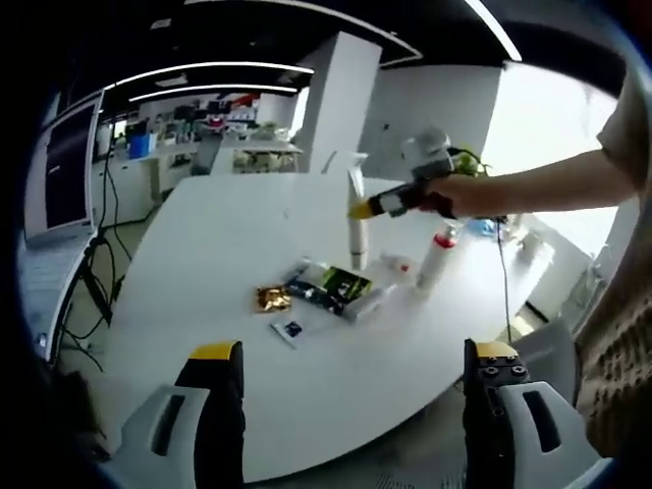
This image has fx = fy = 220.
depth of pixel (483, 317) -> 392 millimetres.
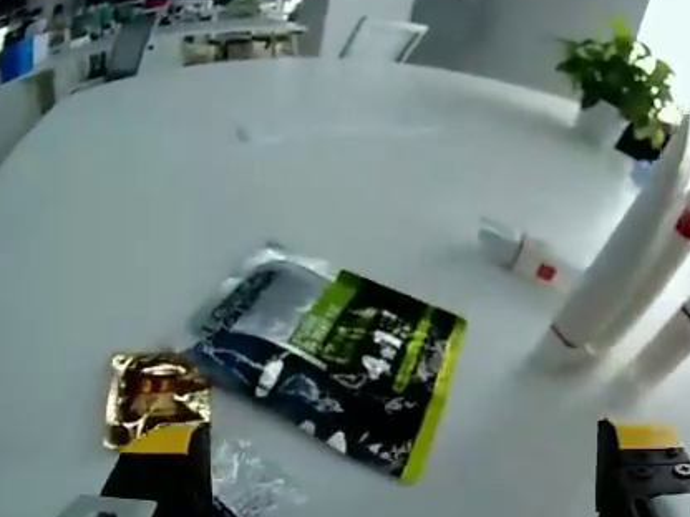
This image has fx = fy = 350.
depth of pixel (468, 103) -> 713 millimetres.
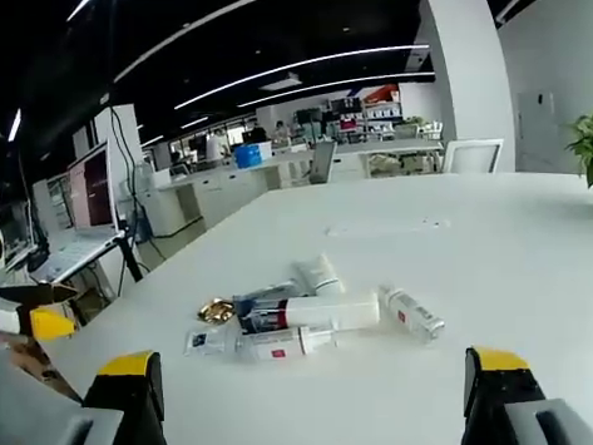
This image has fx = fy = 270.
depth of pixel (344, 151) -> 2615 millimetres.
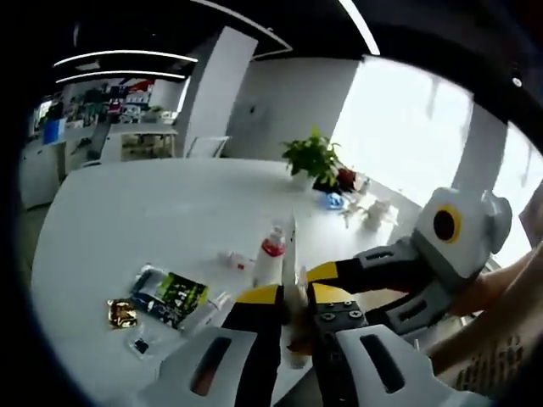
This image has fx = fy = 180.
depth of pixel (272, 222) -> 639 millimetres.
